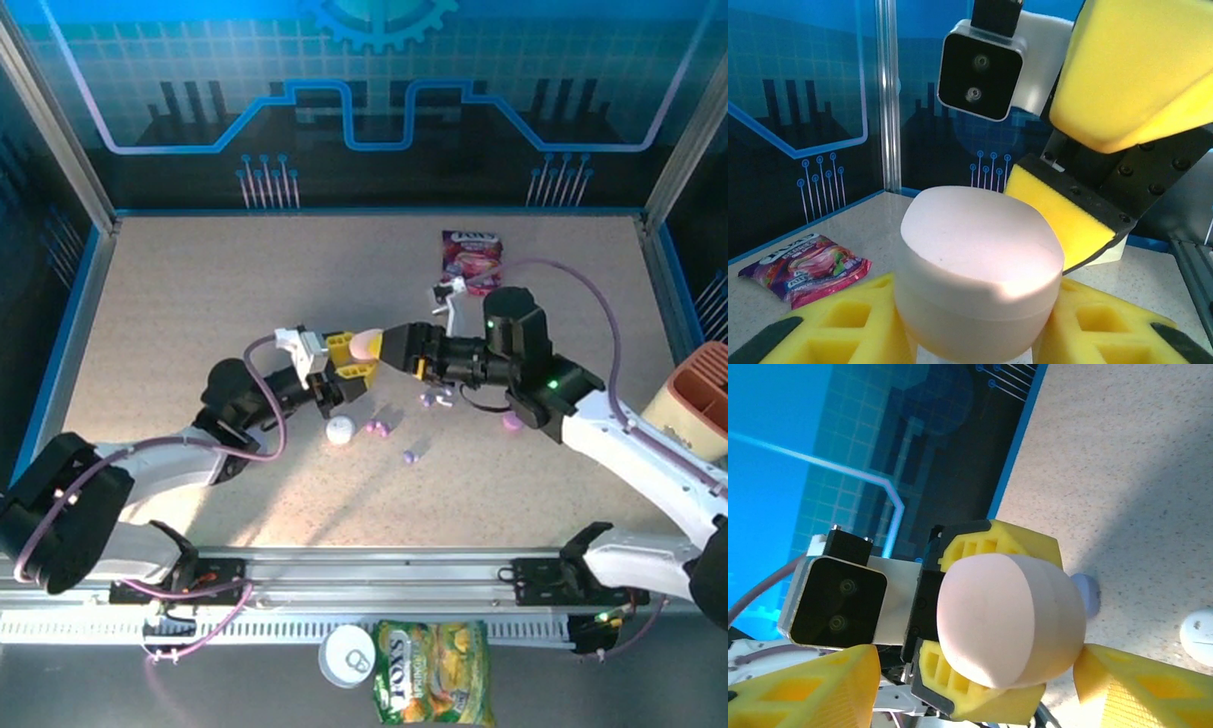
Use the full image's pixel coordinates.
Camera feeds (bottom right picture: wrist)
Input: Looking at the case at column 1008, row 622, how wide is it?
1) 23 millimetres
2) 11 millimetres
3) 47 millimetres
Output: 3
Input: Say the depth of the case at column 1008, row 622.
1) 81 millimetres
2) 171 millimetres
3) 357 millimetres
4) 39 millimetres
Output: 1
